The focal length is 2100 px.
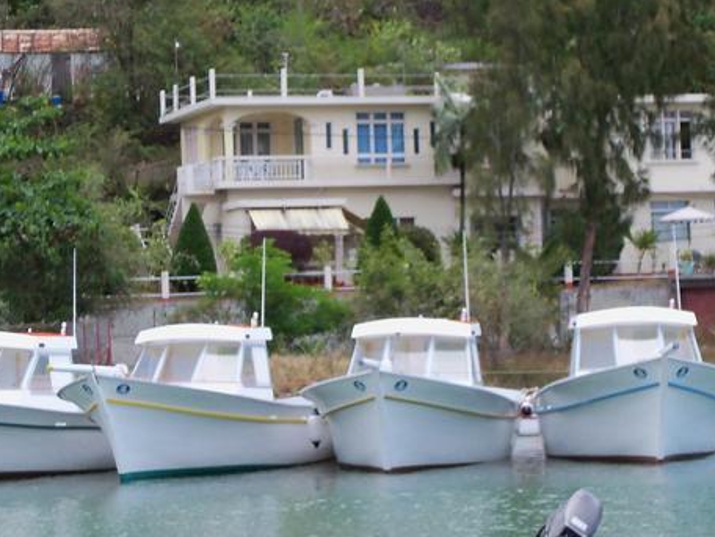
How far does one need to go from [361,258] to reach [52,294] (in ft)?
25.8

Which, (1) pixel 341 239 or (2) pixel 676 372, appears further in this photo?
(1) pixel 341 239

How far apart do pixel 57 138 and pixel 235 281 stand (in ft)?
36.1

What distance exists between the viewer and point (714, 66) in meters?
56.2

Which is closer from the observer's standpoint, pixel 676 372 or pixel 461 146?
pixel 676 372

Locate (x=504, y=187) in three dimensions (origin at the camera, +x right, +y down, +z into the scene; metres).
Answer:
(4.10, -2.26, 58.56)

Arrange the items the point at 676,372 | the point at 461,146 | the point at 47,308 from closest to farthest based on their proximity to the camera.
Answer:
1. the point at 676,372
2. the point at 47,308
3. the point at 461,146

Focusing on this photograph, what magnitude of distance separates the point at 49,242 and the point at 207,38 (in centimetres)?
2213

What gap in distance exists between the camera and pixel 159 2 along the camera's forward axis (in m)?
70.3

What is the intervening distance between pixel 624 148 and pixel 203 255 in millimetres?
11721

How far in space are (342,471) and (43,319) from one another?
43.4 feet

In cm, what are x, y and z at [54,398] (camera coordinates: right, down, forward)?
(-588, 250, 4107)

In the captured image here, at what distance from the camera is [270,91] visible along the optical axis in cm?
6551

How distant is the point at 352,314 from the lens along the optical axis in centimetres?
5183

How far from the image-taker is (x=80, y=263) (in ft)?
169

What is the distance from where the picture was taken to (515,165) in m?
55.8

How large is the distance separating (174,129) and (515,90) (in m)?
20.1

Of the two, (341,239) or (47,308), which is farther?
(341,239)

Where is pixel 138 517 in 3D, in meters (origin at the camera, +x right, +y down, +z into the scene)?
(-3.44, 3.91, 33.38)

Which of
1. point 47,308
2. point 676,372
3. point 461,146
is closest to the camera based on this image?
point 676,372

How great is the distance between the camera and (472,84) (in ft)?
187

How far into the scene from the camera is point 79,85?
72.1 metres

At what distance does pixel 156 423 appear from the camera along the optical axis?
39144 millimetres
